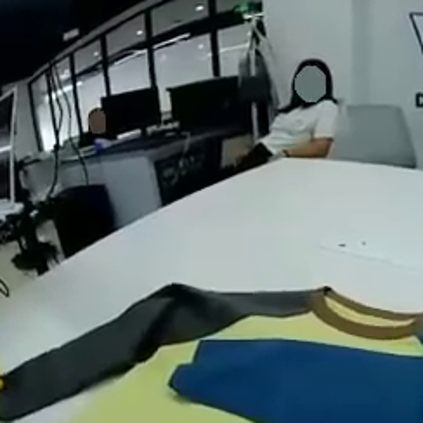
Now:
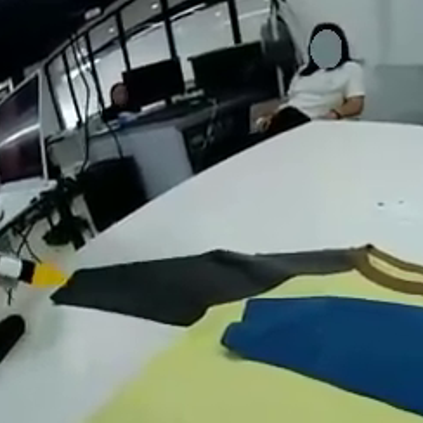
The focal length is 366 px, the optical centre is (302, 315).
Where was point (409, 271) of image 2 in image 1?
[367, 314]
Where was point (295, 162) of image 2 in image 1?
[260, 199]
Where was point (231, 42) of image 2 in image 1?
[210, 75]
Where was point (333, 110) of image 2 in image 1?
[298, 150]
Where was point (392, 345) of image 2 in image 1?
[346, 393]
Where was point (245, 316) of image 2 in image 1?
[195, 357]
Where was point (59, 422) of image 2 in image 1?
out of view
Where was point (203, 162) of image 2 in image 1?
[171, 195]
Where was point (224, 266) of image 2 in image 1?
[179, 302]
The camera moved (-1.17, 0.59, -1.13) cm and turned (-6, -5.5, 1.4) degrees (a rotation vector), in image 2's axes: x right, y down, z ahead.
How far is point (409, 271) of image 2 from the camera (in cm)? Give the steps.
Match in image 1: (367, 314)
Lens distortion: small
With the camera's turn undone = (367, 314) rotated by (6, 5.5, -1.4) degrees = (404, 273)
Shift in x = 404 - 409 = -5 px, too small to triangulate
Estimated depth ≈ 39.6 cm
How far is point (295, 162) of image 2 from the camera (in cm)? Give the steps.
Match in image 1: (260, 199)
Lens distortion: too large to triangulate
Estimated depth ≈ 75.6 cm
